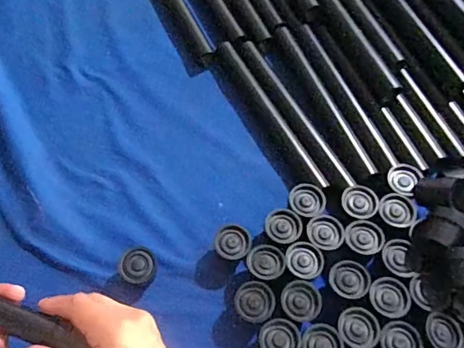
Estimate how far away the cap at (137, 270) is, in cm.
42.5
